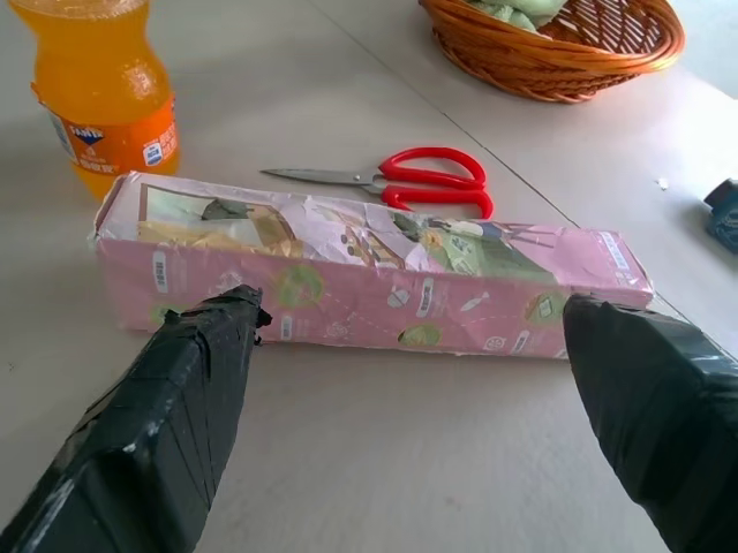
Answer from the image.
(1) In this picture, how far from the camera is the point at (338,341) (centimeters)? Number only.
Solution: 23.5
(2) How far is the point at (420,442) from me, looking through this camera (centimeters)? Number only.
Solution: 21.9
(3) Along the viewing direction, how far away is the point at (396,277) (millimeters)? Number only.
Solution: 210
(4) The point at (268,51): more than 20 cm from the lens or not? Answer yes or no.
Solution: Yes.
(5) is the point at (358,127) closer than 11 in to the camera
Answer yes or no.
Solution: No.
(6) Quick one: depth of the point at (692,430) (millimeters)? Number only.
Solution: 63
